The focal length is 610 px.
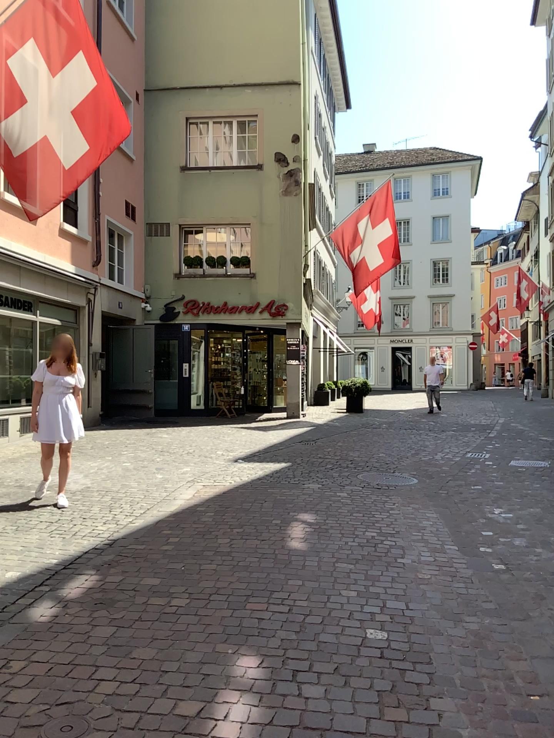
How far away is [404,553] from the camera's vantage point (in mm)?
4371

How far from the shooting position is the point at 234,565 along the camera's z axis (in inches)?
162

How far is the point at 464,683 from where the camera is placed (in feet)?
8.73

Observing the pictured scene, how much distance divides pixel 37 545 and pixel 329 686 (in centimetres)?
279

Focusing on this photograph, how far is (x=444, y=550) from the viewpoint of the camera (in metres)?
4.46

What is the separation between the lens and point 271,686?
2590mm

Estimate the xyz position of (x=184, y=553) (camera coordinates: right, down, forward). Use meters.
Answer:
(-0.66, 1.32, 4.34)

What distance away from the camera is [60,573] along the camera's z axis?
157 inches

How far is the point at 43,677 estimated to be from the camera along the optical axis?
2688 millimetres

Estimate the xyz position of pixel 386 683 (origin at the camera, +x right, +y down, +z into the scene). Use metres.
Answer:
(0.47, 1.36, 2.63)

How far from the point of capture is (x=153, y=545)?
4531 mm

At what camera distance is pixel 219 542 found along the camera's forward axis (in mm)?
4582

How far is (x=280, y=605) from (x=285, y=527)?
1.45 metres

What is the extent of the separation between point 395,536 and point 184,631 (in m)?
2.12

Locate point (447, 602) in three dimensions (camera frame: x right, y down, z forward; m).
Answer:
(0.98, 1.36, 3.56)
